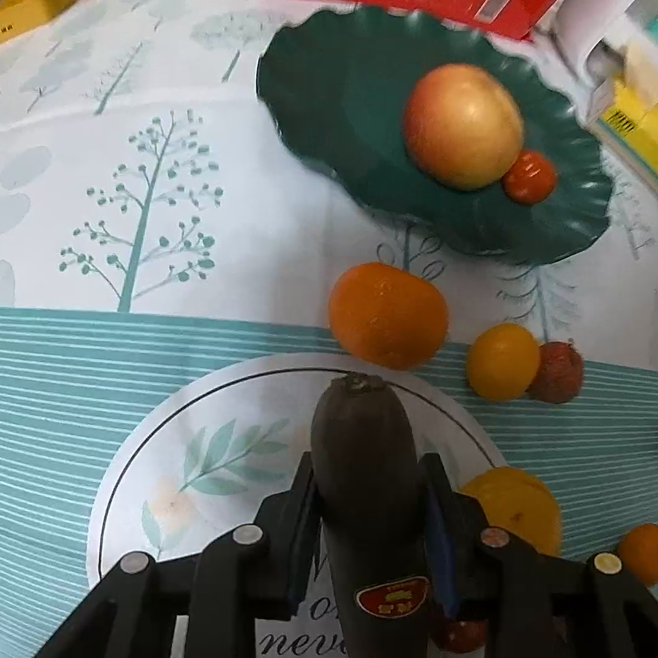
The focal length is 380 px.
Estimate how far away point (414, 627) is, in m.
0.103
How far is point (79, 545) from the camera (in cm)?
11.5
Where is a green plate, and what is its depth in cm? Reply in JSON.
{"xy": [337, 77], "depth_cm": 18.5}
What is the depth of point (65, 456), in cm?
12.2
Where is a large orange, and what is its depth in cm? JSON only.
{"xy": [389, 317], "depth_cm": 12.8}
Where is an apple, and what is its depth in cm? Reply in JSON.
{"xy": [461, 122], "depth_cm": 13.7}
